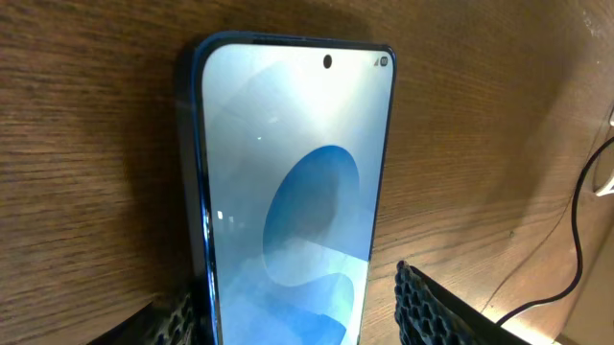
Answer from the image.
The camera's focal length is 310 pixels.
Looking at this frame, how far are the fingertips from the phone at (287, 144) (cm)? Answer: 4.4 cm
